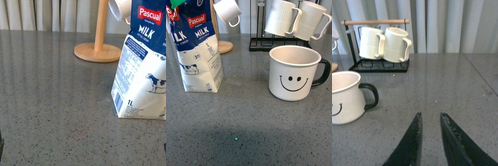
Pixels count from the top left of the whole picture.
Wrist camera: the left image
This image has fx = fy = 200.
fingertips to the wooden mug tree at pixel x=100, y=25, forward component along the gripper's pointing direction only? A rough figure will do. 42 centimeters
Could you work out how far sideways the hand has to go to line up with the wooden mug tree at pixel x=100, y=25? A rough figure will do. 8 centimeters right
